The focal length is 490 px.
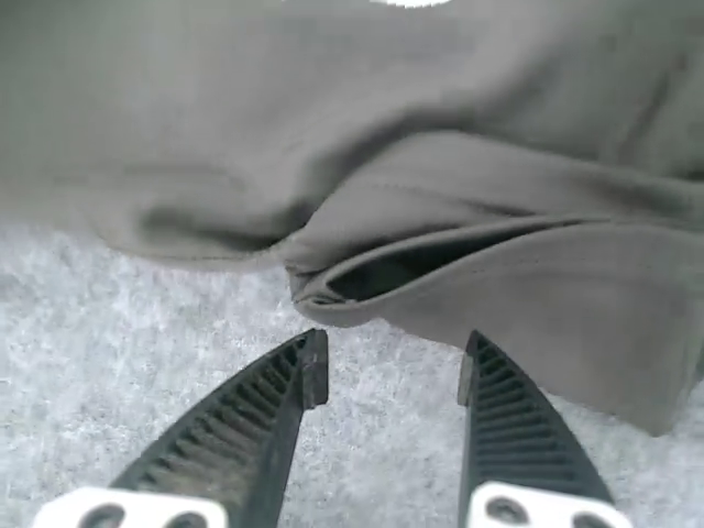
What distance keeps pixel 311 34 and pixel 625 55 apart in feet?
0.285

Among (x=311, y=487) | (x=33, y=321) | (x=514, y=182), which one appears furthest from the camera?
(x=311, y=487)

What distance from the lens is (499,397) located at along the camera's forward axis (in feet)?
0.343

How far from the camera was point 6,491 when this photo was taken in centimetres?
17.9

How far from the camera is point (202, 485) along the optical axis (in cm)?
7.9

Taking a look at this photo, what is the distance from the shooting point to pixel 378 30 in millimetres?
139

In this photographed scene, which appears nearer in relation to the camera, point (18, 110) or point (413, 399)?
point (18, 110)

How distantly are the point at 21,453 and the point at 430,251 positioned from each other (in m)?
0.161

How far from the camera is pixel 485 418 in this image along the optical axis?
0.098 meters

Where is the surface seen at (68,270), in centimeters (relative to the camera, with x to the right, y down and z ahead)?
(-9.3, 0.2, 15.7)

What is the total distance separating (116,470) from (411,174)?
0.148 m

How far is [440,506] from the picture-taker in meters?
0.188

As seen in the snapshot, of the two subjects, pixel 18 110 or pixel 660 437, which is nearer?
pixel 18 110

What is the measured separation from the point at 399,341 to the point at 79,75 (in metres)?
0.126

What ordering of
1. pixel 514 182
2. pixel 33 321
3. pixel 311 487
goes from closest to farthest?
pixel 514 182 → pixel 33 321 → pixel 311 487

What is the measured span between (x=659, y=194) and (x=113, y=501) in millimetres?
144

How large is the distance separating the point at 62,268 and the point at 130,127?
0.051m

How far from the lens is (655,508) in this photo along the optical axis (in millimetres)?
193

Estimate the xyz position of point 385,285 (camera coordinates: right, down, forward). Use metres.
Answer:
(0.007, 0.006, 0.150)

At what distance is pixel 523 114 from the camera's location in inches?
5.56

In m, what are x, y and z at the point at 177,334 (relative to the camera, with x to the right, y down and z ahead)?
(-0.061, 0.023, 0.165)

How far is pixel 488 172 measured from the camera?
13.7 centimetres

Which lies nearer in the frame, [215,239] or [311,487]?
[215,239]
